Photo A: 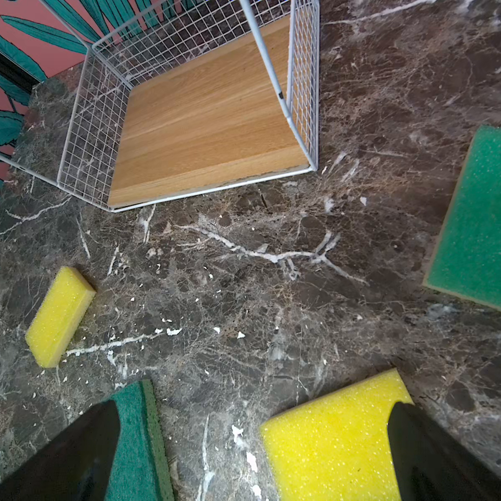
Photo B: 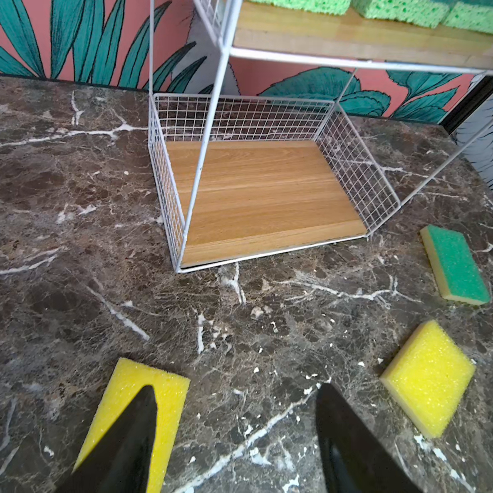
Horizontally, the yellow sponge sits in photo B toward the right.
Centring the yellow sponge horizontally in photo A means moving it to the right.
